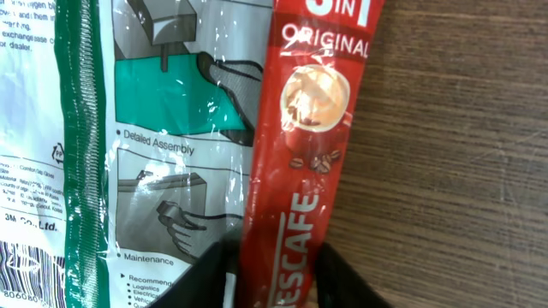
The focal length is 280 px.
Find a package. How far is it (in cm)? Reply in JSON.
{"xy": [322, 30], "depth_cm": 6.4}
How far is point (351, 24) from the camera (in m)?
0.065
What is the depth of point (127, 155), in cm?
9.2
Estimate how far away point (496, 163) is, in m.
0.077
